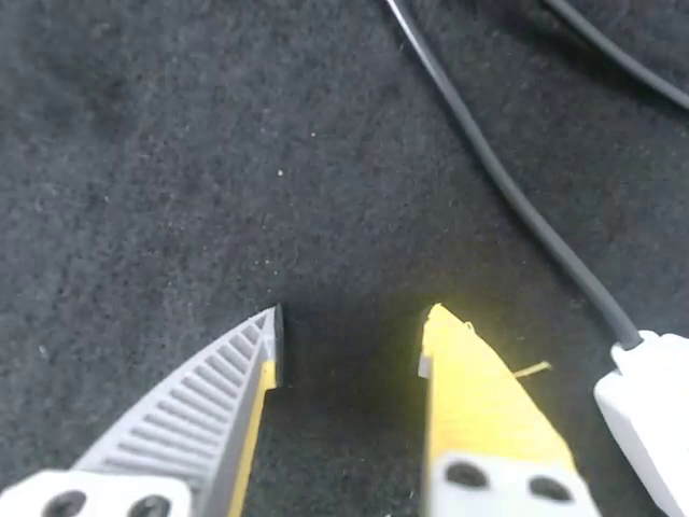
What is the depth value of the white plug @ (646, 397)?
A. 6.0 cm B. 11.7 cm
B. 11.7 cm
What is the depth value of the surface at (406, 250)?
A. 33.3 cm B. 7.0 cm C. 19.8 cm D. 11.8 cm
D. 11.8 cm
What is the depth value of the surface at (123, 165)?
A. 10.5 cm B. 5.2 cm
A. 10.5 cm
What is the depth value of the surface at (212, 205)?
A. 22.5 cm B. 15.7 cm C. 32.4 cm D. 10.9 cm
D. 10.9 cm
What is the depth value of the surface at (348, 46)?
A. 10.6 cm B. 19.4 cm
A. 10.6 cm
What is the depth value of the surface at (410, 128)?
A. 11.2 cm B. 5.7 cm C. 2.9 cm D. 1.5 cm
A. 11.2 cm
Depth to the surface at (647, 269), please.
A. 20.3 cm B. 12.6 cm
B. 12.6 cm
